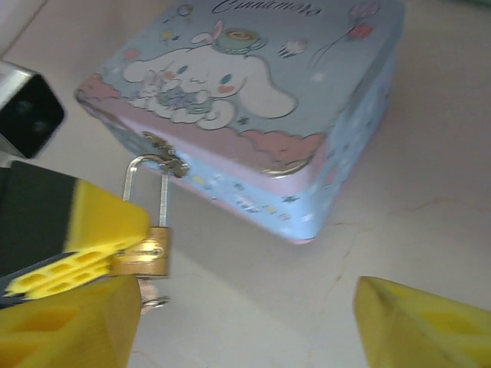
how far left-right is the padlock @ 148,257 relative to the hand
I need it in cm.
The sideways correction needed to align the end effector with the padlock @ 148,257 is 5.0 centimeters to the left.
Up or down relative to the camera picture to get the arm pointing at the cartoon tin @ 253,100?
To aim directly at the cartoon tin @ 253,100, the end effector must shift, in its own camera frame, up.
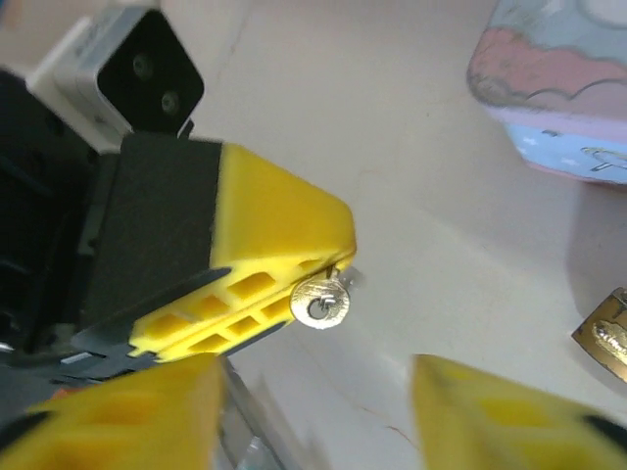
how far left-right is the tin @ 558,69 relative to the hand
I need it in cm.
The sideways correction needed to align the end effector with the tin @ 558,69 is 7.1 centimeters to the right.
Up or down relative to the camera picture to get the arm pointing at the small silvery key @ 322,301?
To aim directly at the small silvery key @ 322,301, the end effector must shift, in its own camera frame, up.
